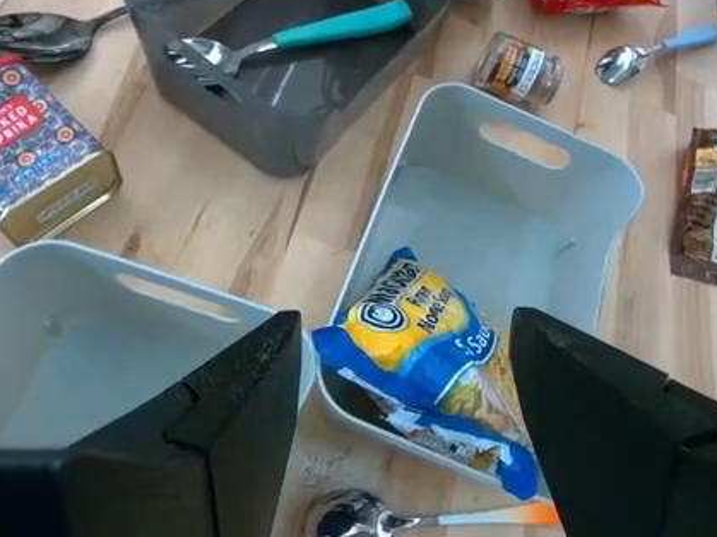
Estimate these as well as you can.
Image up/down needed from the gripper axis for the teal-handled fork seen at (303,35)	Up
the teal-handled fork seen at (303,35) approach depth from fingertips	313 millimeters
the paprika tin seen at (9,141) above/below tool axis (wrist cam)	4 millimeters up
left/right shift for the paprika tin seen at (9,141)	190 millimeters left
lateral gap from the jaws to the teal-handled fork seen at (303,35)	50 millimeters left
